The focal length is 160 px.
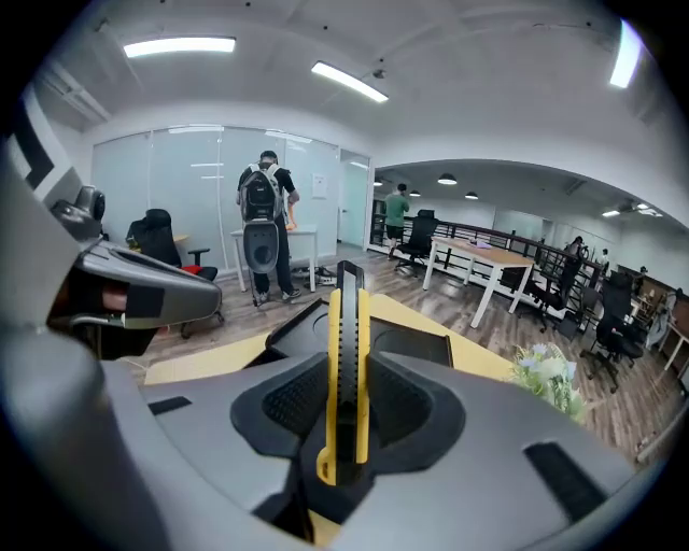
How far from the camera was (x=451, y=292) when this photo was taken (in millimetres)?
2198

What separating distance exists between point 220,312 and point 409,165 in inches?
164.74

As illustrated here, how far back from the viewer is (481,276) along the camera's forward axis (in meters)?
2.689

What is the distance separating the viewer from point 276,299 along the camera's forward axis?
5.894 feet

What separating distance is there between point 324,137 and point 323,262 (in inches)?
100.34

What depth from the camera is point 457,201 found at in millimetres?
4260

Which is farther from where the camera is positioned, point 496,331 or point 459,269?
point 459,269

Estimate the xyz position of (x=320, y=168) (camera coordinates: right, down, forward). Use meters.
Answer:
(-0.568, -2.088, 2.849)

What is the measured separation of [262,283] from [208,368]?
1617 millimetres

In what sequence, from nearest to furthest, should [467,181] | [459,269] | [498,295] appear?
[498,295] → [459,269] → [467,181]

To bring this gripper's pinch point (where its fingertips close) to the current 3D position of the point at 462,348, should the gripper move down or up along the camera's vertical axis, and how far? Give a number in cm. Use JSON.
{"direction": "down", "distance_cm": 11.7}

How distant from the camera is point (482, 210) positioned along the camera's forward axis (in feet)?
12.243

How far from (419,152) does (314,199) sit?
236.6cm

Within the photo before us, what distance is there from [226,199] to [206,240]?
72.5cm

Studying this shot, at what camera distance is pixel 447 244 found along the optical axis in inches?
67.92

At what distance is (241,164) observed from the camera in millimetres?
2032

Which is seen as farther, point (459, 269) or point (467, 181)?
point (467, 181)

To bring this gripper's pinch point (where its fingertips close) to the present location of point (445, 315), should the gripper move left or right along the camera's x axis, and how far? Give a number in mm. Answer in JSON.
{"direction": "right", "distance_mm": 1088}

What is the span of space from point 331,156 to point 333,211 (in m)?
1.160

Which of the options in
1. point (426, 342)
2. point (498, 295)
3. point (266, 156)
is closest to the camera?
point (426, 342)

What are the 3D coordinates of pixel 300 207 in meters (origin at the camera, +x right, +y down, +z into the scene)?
(-0.912, -1.272, 2.883)

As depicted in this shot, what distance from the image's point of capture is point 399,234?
10.452 ft

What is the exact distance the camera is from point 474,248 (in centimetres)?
156.2

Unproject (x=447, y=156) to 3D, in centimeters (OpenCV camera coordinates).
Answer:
(181.3, -217.8, 234.6)

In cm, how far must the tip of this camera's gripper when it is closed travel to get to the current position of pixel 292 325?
15.6

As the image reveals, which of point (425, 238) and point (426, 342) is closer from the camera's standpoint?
point (426, 342)

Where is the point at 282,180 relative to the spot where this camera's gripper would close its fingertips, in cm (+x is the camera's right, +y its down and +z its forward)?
(-61.0, -92.6, 121.8)
